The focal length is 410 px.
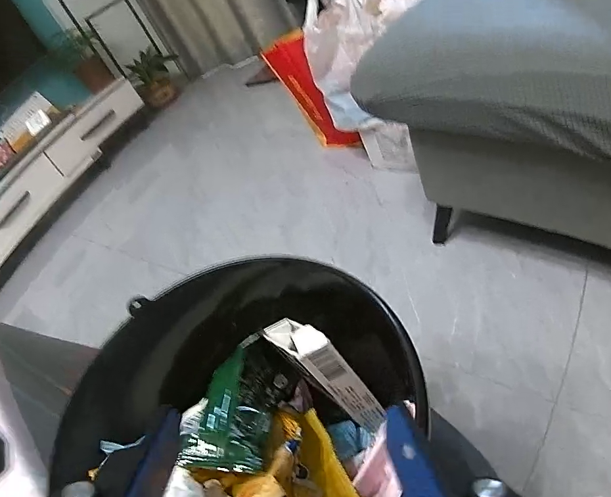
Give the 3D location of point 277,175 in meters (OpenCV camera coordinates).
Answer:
(-0.079, -0.214, 1.167)

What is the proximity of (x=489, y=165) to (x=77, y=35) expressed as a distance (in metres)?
2.313

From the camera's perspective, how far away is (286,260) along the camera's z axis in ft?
0.781

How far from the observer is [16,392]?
33.0 cm

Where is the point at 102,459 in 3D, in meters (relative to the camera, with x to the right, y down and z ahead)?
(-0.136, 0.136, 0.217)

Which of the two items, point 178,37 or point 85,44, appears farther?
point 178,37

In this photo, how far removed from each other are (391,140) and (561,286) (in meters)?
0.491

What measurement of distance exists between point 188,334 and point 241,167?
1.079 m

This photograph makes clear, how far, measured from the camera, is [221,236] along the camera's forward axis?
41.60 inches

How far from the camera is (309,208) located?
3.268 ft

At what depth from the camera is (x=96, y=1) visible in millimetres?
1886

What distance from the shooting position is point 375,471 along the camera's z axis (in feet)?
0.613

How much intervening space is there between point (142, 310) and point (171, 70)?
8.397ft

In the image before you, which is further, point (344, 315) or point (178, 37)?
point (178, 37)

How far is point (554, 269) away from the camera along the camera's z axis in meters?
0.625

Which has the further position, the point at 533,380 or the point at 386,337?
the point at 533,380

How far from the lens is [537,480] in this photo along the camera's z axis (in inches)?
16.25
